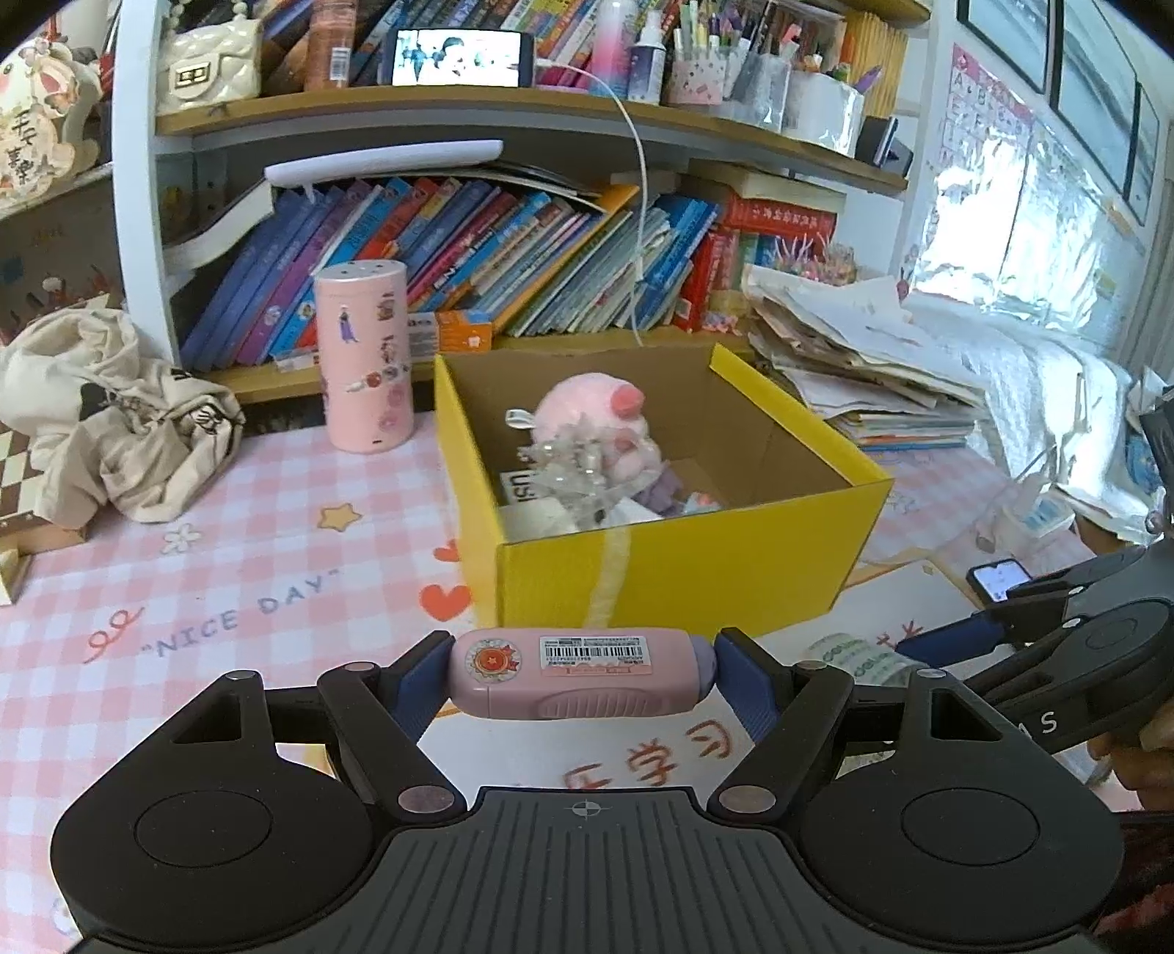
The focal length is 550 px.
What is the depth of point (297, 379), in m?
0.494
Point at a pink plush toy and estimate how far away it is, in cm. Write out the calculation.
Pixel: (593, 398)
Edge pixels: (547, 393), (660, 456)
Apparent size = √((660 − 547)² + (456 − 393)²) = 129 px
Physical size ≈ 9.7 cm
Depth = focal length × physical size / apparent size = 550 × 9.7 / 129 = 41.4 cm
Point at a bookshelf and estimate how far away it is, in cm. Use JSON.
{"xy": [507, 114], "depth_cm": 47.2}
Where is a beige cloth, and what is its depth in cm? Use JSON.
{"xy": [124, 428], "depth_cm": 34.4}
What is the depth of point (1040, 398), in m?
1.144
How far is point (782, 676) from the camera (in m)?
0.105
